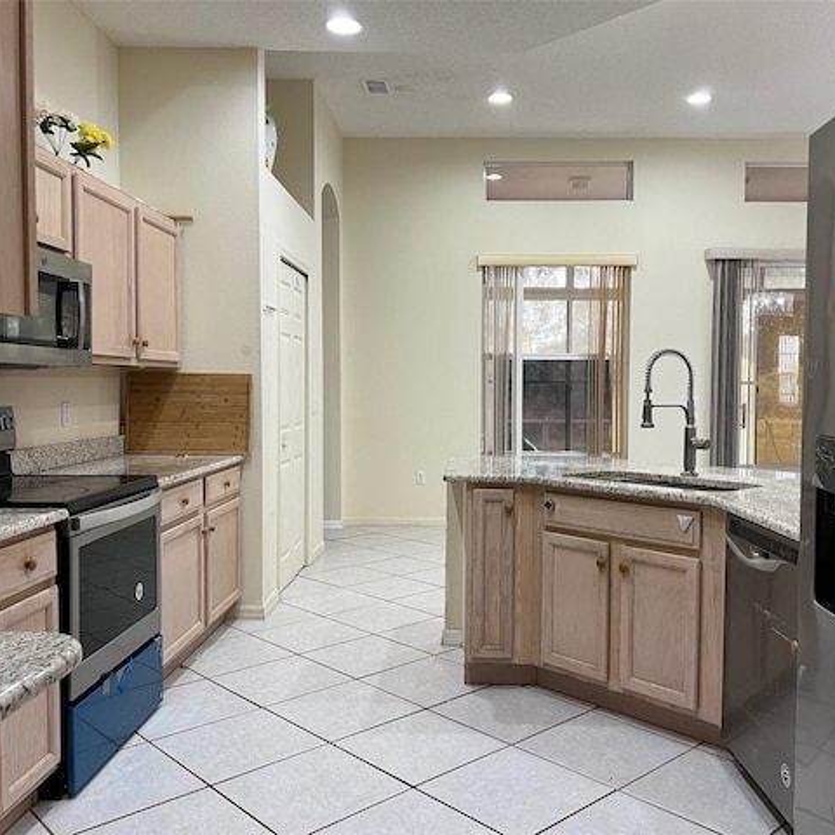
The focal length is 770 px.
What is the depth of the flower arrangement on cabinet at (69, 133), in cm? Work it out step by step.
Edges: (35, 110), (113, 146)
True size ≈ 35.3 cm
Size in the image = sqrt((113 - 35)^2 + (146 - 110)^2) = 86 px
Distance = focal length * true size / size in the image = 770 * 35.3 / 86 = 316.1 cm
